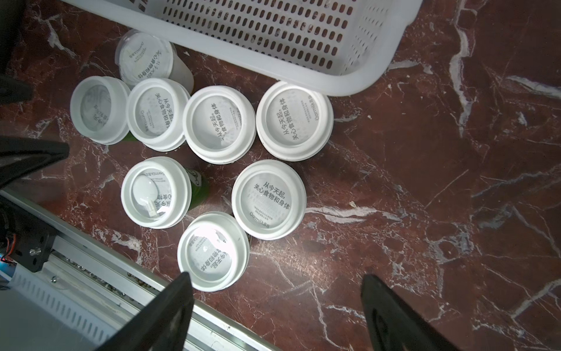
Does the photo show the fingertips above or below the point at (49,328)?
Above.
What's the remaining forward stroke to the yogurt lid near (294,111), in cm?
Approx. 12.9 centimetres.
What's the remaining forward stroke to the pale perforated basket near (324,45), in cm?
Approx. 22.0 centimetres.
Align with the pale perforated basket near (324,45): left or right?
right
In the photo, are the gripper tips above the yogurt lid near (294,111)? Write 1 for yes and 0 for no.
0.
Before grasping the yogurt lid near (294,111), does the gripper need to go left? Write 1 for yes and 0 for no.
0
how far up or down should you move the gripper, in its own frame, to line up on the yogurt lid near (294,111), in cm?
5.2 centimetres up.
